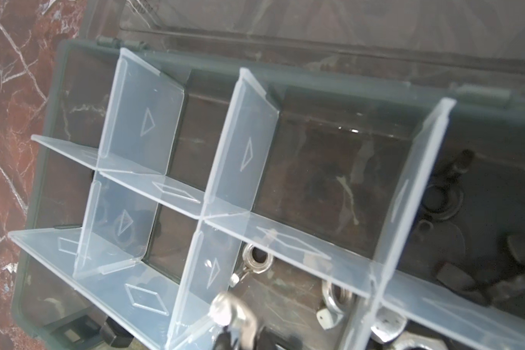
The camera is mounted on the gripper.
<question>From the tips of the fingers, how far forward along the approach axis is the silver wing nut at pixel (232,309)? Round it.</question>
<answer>approximately 0.01 m</answer>
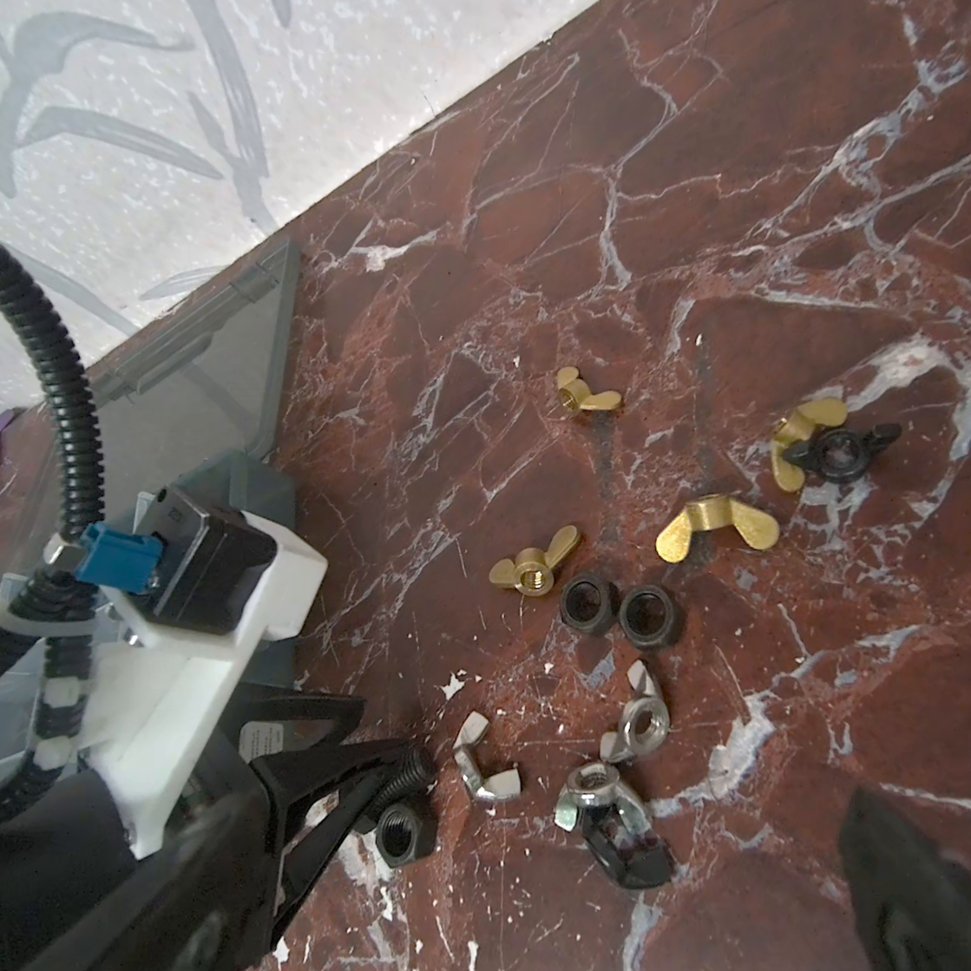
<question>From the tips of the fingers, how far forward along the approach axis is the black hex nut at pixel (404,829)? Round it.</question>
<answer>approximately 0.11 m</answer>
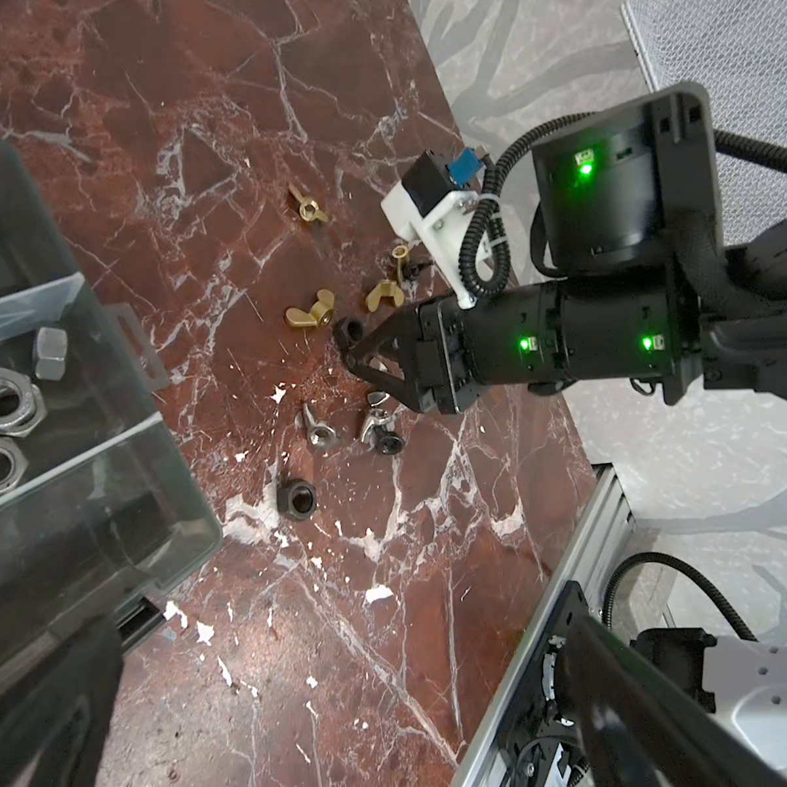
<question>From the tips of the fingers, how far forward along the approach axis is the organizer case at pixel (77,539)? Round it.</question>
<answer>approximately 0.10 m</answer>
